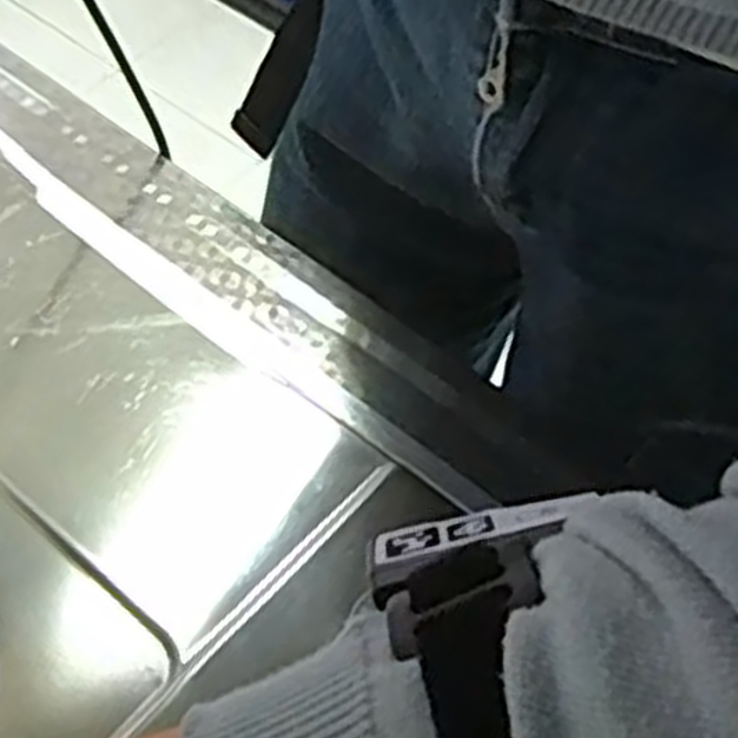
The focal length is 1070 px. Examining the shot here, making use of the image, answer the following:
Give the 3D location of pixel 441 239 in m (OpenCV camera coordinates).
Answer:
(0.036, -0.066, 0.564)

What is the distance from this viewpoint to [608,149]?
1.206 ft

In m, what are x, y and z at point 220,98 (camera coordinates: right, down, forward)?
(-0.271, -0.486, 1.930)

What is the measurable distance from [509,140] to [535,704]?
0.225 metres

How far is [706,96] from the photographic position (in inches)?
13.47

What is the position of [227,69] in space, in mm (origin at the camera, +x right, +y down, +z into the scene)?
(-260, -542, 1947)

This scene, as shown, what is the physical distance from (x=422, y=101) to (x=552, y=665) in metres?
0.293

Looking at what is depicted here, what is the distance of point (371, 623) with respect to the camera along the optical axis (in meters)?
0.251

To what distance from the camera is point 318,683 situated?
0.783 feet

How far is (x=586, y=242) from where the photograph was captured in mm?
417

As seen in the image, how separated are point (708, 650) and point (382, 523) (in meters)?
0.224

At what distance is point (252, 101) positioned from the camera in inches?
19.20

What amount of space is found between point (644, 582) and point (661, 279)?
23.6 centimetres

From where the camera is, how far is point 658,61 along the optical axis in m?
0.337

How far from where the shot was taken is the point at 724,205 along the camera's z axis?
1.230 feet

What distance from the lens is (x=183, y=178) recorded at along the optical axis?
51.5 cm
